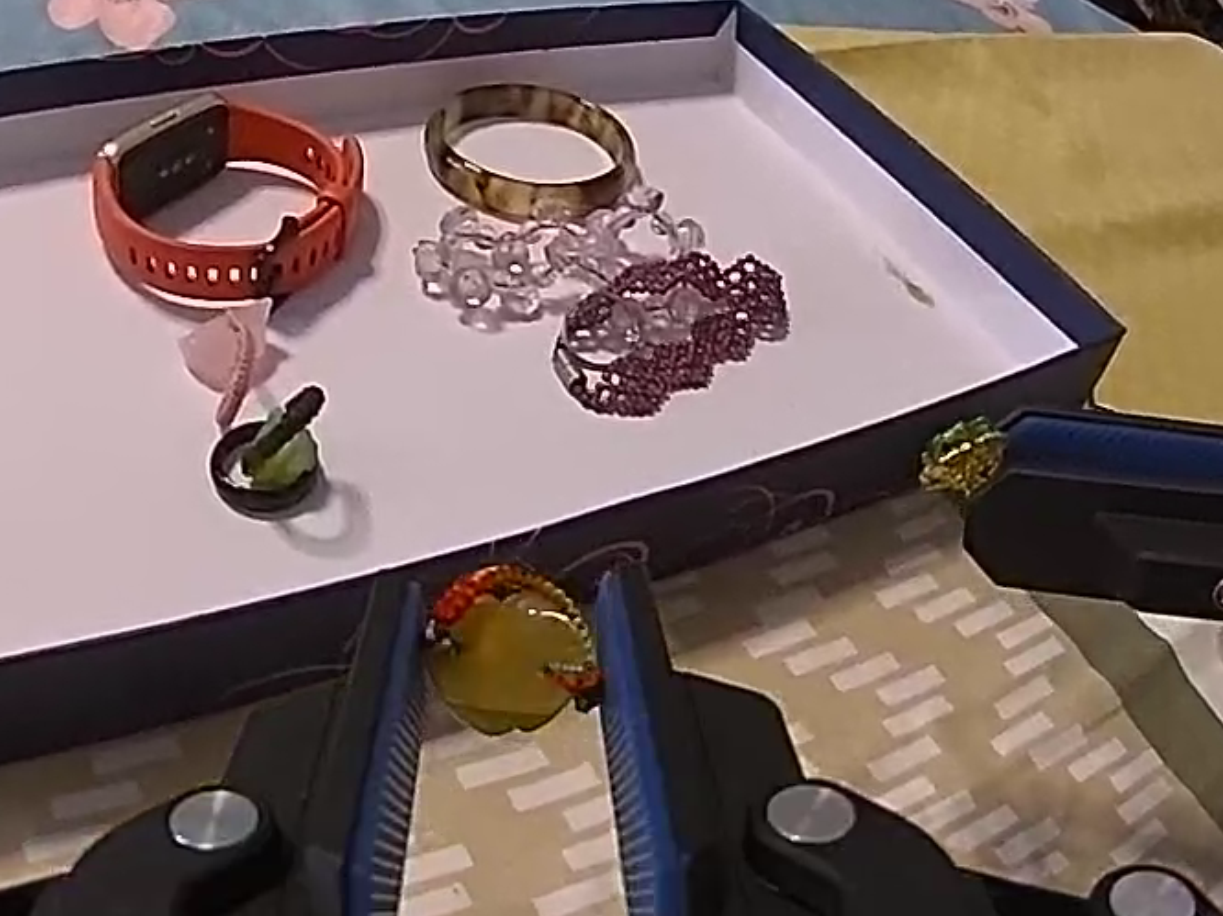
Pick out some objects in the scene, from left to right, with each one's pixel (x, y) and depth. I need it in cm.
red smartwatch: [182, 149]; 28.7 cm
brown bangle: [478, 189]; 30.9 cm
dark red bead bracelet: [661, 329]; 27.8 cm

